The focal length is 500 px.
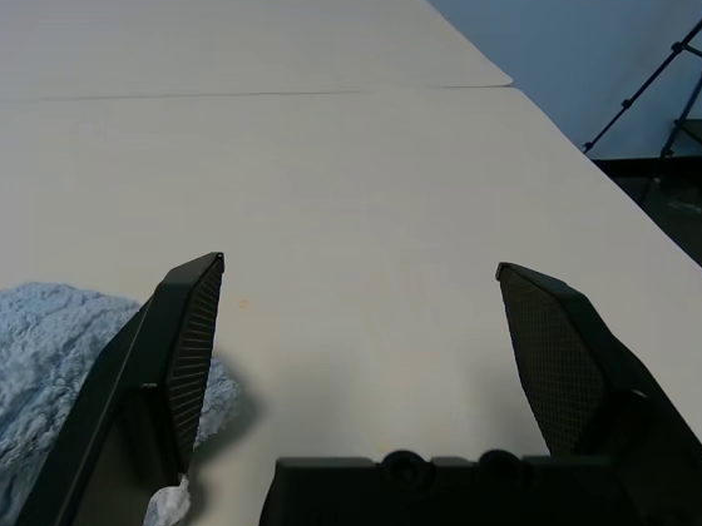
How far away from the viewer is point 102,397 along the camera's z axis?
7.6cm

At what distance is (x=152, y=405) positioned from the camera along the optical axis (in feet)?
0.261

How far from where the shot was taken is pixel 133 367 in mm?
81

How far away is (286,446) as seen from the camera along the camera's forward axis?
0.554ft

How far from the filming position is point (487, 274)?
23.1 cm

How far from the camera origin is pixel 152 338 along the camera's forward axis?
87 millimetres

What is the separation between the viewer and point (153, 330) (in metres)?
0.089

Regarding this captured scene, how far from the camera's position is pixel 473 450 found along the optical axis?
0.174 meters

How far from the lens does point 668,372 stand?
204mm
